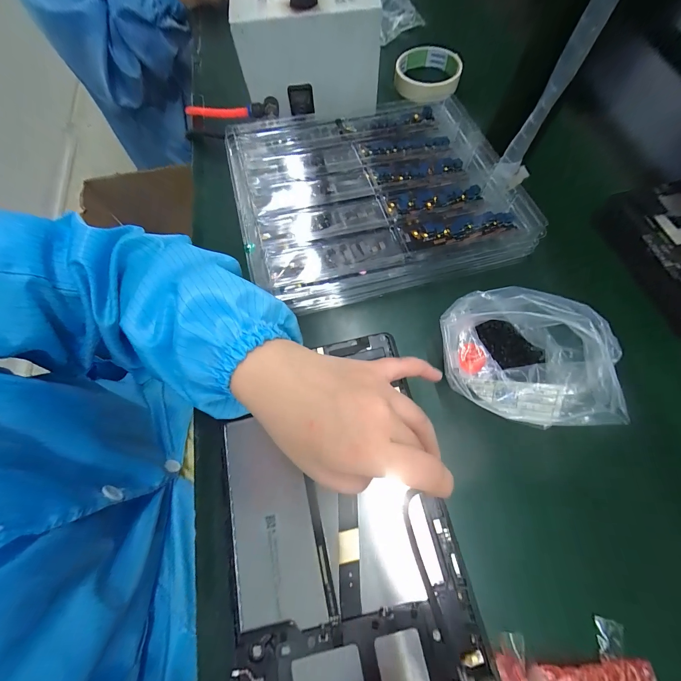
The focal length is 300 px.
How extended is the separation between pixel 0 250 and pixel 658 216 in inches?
21.72

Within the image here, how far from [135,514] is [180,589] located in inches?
4.37

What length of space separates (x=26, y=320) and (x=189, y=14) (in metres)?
0.623

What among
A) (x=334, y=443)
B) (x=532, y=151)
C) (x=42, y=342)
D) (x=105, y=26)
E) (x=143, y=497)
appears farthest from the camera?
(x=105, y=26)

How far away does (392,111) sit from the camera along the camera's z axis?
359mm

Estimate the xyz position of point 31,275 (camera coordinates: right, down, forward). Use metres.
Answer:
(-0.205, -0.043, 0.196)

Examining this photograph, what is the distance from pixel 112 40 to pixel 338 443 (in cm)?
76.8

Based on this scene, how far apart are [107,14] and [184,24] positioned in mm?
114

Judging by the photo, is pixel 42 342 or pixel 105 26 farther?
pixel 105 26

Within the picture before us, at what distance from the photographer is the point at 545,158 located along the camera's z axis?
35.0 cm

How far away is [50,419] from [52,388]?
0.024 metres

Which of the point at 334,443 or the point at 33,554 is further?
the point at 33,554

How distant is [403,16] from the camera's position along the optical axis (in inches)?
17.69

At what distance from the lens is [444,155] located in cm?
33.2

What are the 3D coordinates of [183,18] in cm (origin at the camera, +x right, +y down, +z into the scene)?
(-27.4, -56.2, 51.6)

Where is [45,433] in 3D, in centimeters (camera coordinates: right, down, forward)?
(-21.7, 6.8, 21.7)

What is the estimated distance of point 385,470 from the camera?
159 millimetres

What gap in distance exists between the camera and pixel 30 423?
20.8 centimetres

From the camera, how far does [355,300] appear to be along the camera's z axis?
294mm

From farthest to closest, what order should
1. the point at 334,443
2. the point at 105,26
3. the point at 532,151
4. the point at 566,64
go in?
the point at 105,26 → the point at 532,151 → the point at 566,64 → the point at 334,443

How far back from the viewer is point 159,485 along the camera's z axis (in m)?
0.328

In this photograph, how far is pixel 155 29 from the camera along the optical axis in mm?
501

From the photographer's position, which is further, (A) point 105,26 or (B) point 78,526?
(A) point 105,26
